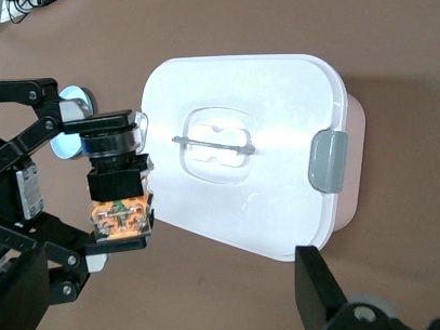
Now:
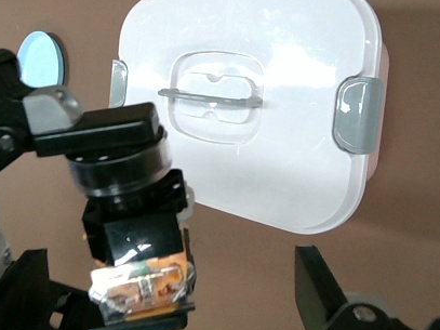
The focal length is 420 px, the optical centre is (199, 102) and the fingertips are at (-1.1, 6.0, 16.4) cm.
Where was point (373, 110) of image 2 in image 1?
[339, 157]
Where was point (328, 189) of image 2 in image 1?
[304, 222]
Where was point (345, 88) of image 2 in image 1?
[318, 139]
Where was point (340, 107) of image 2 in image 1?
[313, 154]
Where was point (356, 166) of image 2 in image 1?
[326, 203]
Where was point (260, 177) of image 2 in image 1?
[251, 212]
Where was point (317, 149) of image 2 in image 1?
[296, 189]
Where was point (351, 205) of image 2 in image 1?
[323, 236]
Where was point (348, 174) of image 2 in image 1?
[320, 210]
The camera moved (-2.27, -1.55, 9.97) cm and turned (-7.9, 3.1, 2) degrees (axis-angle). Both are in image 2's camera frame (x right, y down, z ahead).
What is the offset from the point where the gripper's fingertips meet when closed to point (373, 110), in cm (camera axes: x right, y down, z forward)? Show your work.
In image 1: (339, 157)
Lens distortion: small
With the camera's turn undone = (339, 157) rotated by (7.9, -3.1, -2) degrees = (314, 94)
Disparity in x = 314 - 373 = -59 px
Pixels from centre = 314 - 199 = 115 px
Depth = (focal length * move right - pixels from centre * move ahead) / disparity = (420 * (-2.27) - 115 * 9.97) / (-59) = (-953.4 - 1146.55) / (-59) = -2099.95 / (-59) = 35.6 cm
Right of the camera ≈ 14.9 cm
Down from the camera ≈ 0.7 cm
Offset = (right, down, depth) - fingertips = (14.9, 0.7, 35.6) - (-1.1, 6.0, 16.4) = (16.0, -5.3, 19.2) cm
Would the fingertips close on that exact spot? no
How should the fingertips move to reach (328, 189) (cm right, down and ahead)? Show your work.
In image 1: (304, 222)
Lens distortion: small
With the camera's turn undone = (304, 222) rotated by (7.9, -3.1, -2) degrees = (280, 157)
Disparity in x = 280 - 328 = -48 px
Pixels from centre = 280 - 199 = 81 px
Depth = (focal length * move right - pixels from centre * move ahead) / disparity = (420 * (-2.27) - 81 * 9.97) / (-48) = (-953.4 - 807.57) / (-48) = -1760.97 / (-48) = 36.7 cm
Right of the camera = (x - centre x) * depth / focal length = (328 - 199) * 36.7 / 420 = 11.3 cm
Down from the camera = (y - centre y) * depth / focal length = (189 - 102) * 36.7 / 420 = 7.6 cm
Offset = (right, down, depth) - fingertips = (11.3, 7.6, 36.7) - (-1.1, 6.0, 16.4) = (12.4, 1.6, 20.3) cm
Would the fingertips close on that exact spot? no
